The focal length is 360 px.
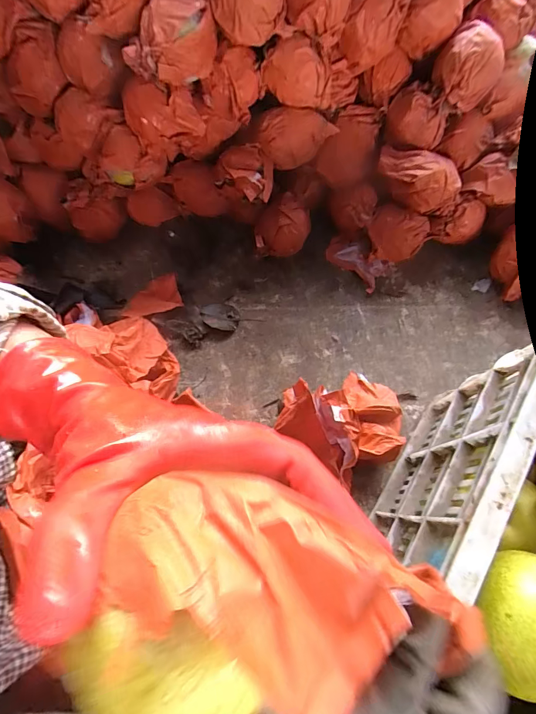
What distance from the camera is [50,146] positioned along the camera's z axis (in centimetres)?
58.4

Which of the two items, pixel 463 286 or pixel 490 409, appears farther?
pixel 463 286

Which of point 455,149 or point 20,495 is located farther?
point 455,149

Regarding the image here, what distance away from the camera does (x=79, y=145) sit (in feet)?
1.820

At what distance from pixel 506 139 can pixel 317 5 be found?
0.327 m

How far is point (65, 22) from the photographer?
0.484m

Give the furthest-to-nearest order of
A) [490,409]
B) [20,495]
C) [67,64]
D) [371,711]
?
[67,64]
[20,495]
[490,409]
[371,711]

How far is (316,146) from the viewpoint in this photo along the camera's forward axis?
0.540 meters

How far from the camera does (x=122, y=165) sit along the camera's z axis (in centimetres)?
52.3

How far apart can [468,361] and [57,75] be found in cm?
73.6

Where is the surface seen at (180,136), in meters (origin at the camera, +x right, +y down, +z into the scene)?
(-0.125, -0.314, 0.517)

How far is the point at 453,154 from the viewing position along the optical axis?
1.831ft

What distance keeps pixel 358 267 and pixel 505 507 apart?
463mm

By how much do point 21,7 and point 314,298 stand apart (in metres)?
0.572

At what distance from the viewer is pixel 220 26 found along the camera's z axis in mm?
468

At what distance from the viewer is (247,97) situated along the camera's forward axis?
0.507m

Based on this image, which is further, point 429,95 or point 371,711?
point 429,95

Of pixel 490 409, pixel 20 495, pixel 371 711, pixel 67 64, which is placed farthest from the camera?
pixel 67 64

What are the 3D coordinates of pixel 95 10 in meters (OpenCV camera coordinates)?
(-0.217, -0.434, 0.457)

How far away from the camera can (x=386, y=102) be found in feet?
1.821

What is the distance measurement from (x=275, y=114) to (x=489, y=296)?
17.42 inches

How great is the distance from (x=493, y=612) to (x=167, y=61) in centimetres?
63.1

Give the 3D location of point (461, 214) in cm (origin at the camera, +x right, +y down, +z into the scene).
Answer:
(30.4, -22.3, 57.2)
